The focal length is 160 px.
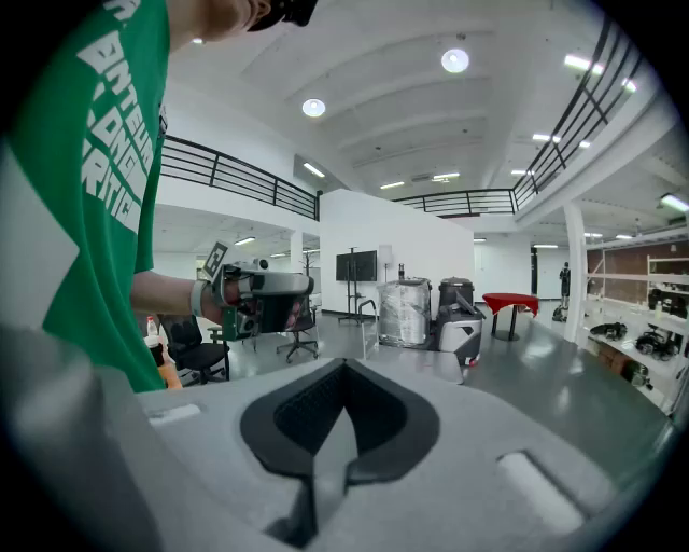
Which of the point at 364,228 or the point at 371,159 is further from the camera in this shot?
the point at 371,159

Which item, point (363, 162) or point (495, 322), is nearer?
point (495, 322)

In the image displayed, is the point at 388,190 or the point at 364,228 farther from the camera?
the point at 388,190

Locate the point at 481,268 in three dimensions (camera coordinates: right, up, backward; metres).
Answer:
(4.725, 0.385, -4.724)

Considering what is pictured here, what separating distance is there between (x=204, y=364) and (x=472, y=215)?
6421 mm

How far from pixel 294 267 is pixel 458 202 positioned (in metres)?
5.45

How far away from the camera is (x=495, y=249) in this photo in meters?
4.45

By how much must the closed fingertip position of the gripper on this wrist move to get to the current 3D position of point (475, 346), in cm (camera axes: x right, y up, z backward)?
(156.7, -75.4, -148.1)

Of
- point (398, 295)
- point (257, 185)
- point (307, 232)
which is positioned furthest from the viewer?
point (307, 232)

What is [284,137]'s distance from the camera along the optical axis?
11.593ft

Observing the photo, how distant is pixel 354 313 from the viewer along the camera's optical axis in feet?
13.47

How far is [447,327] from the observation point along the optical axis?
1.77 m

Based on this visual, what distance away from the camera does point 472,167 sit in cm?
536.8

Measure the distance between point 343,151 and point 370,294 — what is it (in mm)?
5956

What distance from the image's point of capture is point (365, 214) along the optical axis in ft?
13.09

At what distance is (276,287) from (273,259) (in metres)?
8.81

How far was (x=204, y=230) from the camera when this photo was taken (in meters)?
3.60

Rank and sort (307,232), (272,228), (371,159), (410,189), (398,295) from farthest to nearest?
(410,189) → (371,159) → (307,232) → (272,228) → (398,295)

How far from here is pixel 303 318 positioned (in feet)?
7.67

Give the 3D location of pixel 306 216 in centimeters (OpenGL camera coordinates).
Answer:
(-118.7, 188.2, -454.1)

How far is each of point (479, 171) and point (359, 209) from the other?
21.714ft

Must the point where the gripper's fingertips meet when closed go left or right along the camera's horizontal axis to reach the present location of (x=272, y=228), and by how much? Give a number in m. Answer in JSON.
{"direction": "left", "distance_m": 1.824}

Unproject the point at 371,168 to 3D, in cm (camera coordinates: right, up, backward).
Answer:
(118.1, 516.7, -665.3)

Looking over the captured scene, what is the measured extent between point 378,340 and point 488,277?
203.59 inches

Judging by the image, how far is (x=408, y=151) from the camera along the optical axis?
207.37 inches

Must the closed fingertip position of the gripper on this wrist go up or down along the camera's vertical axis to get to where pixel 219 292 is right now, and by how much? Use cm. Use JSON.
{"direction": "up", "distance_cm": 3.2}

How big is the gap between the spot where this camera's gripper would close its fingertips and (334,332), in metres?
3.24
